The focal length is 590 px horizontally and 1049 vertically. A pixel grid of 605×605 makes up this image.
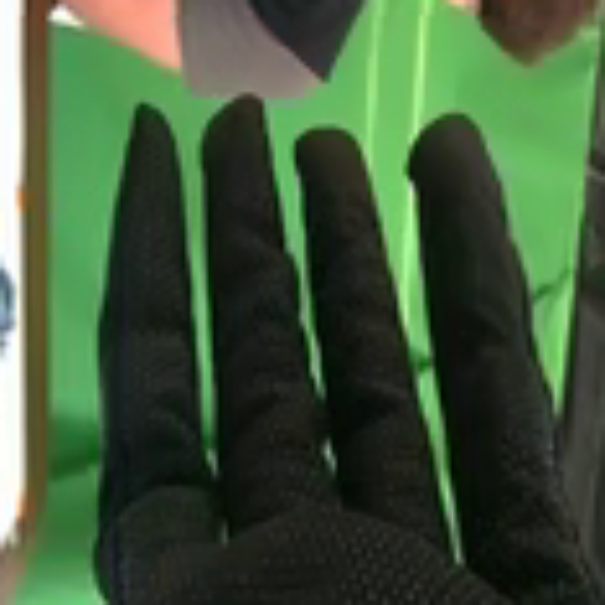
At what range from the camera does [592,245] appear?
8.851ft

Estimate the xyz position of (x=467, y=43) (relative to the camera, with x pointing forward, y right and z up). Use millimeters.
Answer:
(1389, 404, 356)

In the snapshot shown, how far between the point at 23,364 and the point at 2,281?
0.117 m

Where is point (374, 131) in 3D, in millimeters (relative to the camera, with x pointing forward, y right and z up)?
(1422, 179, 237)

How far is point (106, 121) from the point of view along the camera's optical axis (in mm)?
1383

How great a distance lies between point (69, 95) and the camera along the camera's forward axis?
1.372 m

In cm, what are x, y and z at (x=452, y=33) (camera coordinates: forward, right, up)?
(138.7, 36.5, 36.9)

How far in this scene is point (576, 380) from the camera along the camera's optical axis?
9.116 feet

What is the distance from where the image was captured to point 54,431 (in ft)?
4.868

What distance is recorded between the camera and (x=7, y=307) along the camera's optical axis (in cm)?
35.2

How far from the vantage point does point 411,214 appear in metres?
1.449

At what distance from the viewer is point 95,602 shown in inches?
60.30

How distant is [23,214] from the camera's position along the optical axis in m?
0.441
